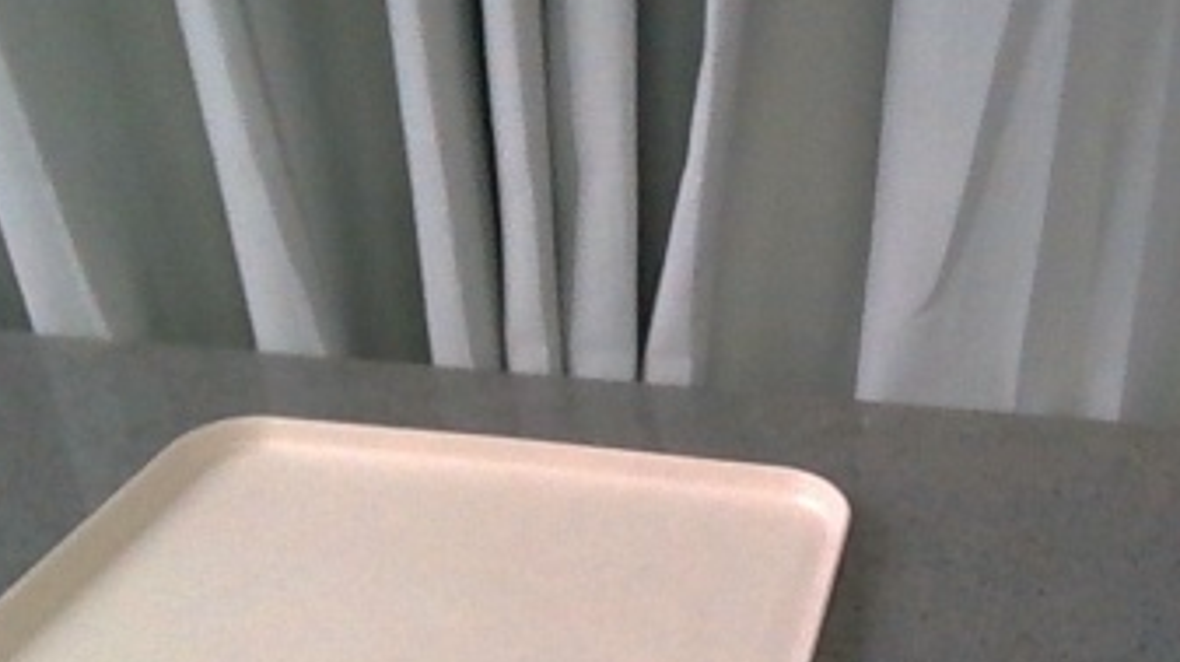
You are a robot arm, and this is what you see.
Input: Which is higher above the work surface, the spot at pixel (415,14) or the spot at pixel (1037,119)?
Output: It's the spot at pixel (415,14).
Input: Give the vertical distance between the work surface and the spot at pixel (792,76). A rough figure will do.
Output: It's 15 centimeters up.
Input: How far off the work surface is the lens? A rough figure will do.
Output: It's 31 centimeters up.
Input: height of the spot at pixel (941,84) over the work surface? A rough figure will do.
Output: It's 16 centimeters up.
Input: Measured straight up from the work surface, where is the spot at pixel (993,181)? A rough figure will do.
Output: Its height is 12 centimeters.
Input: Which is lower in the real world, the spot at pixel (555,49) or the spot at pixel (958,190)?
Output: The spot at pixel (958,190) is lower.
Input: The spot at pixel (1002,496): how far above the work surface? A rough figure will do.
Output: It's 0 centimeters up.
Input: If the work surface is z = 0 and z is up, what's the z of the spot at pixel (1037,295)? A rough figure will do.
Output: It's 7 centimeters up.
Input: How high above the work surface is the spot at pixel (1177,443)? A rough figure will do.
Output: It's 0 centimeters up.
